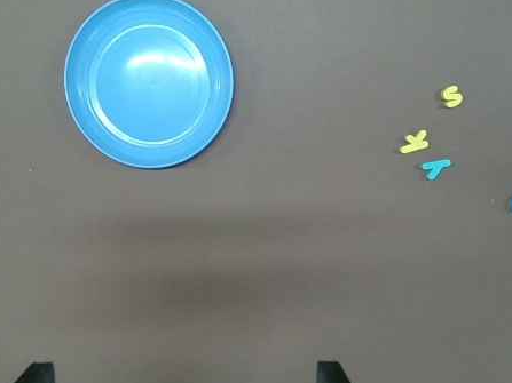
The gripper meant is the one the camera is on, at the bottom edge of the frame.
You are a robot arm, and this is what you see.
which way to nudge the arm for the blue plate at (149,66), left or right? Left
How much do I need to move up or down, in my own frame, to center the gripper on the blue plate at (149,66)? 19cm up
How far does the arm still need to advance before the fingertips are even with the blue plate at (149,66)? 38cm
